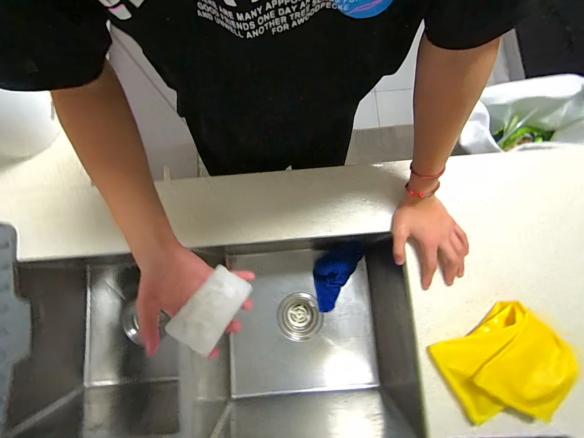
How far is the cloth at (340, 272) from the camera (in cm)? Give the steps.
Opposite edges: (359, 242), (320, 312)
Actual size ≈ 19.3 cm
Apparent size = √((359 - 320)² + (312 - 242)²) = 80 px
Focal length ≈ 280 px
Depth = focal length · actual size / apparent size = 280 · 19.3 / 80 = 67.5 cm
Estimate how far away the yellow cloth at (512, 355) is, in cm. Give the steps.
Opposite edges: (483, 318), (549, 421)
Actual size ≈ 18.5 cm
Apparent size = √((549 - 483)² + (421 - 318)²) = 122 px
Depth = focal length · actual size / apparent size = 280 · 18.5 / 122 = 42.5 cm
